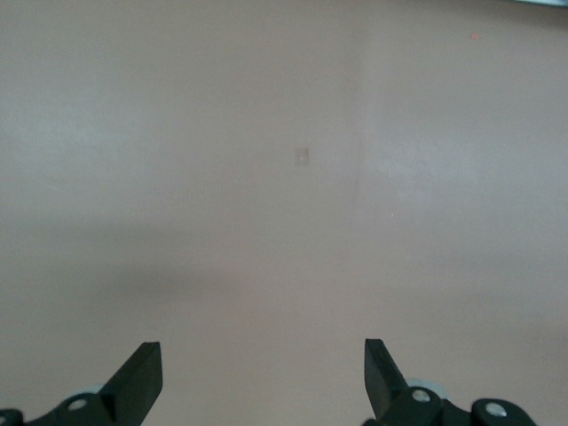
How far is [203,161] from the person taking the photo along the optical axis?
54.7 centimetres

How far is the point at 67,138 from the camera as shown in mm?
533

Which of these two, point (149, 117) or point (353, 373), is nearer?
point (149, 117)

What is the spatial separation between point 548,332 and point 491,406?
66.7cm

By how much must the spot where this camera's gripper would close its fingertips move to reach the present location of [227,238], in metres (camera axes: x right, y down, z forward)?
(-0.086, -0.027, 0.396)

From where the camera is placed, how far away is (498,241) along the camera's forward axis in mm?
583

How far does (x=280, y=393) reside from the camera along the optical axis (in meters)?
0.590

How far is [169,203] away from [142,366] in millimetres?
447

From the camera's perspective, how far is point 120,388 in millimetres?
115

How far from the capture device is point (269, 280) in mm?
570

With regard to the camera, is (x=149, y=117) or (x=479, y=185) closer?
(x=149, y=117)

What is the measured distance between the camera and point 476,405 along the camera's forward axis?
97 mm

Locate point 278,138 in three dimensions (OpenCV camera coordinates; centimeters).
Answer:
(-1.4, -12.4, 54.9)

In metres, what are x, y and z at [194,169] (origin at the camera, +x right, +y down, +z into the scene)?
(-0.146, -0.076, 0.547)

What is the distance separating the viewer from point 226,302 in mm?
570

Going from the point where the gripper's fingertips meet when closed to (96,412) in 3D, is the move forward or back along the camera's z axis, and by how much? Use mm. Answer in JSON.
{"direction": "back", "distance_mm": 65}

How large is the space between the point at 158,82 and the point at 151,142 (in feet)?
0.307

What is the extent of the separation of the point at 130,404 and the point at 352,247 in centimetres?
48.0

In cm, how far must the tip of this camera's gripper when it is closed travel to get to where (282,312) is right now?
42.4

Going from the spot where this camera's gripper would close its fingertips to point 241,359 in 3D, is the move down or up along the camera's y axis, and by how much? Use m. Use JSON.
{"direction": "down", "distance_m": 0.180}

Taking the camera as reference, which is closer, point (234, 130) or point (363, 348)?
point (234, 130)

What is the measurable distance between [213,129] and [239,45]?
13.5 centimetres

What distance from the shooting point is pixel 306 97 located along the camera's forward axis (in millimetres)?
545

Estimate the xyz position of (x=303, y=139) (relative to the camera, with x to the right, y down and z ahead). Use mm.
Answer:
(28, -123, 551)

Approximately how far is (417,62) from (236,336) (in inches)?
21.18
